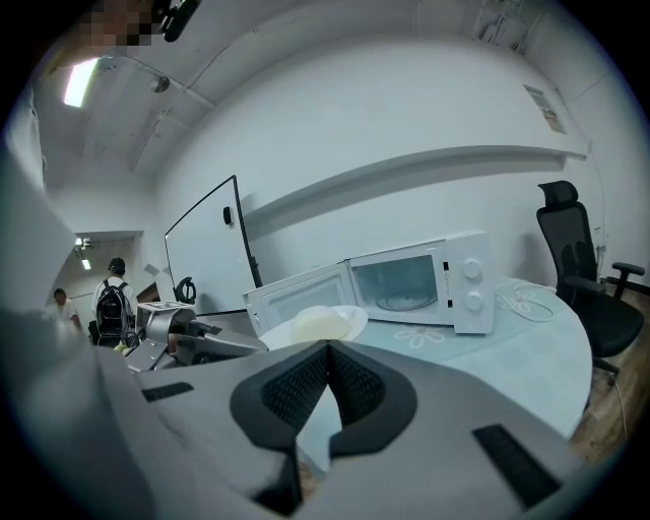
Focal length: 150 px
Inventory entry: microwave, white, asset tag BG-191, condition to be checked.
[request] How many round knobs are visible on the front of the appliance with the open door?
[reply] Two knobs
[request] How far into the scene is pixel (364, 229), counting from the camera?
[reply] Approximately 96.3 cm.
[request] Which is the closer of the two, pixel (293, 216) or pixel (281, 337)?
[reply] Pixel (281, 337) is closer to the camera.
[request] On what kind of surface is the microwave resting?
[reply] The microwave is resting on a pale table with a rounded edge.
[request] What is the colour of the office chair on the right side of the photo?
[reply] Black
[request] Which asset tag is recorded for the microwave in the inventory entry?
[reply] The recorded asset tag is BG-191.
[request] What's the distance to pixel (452, 316) from the camera position?
[reply] I'd estimate 33.0 cm.
[request] How far off is the microwave at (428, 276) from whoever took this picture?
[reply] 58.9 cm, roughly.
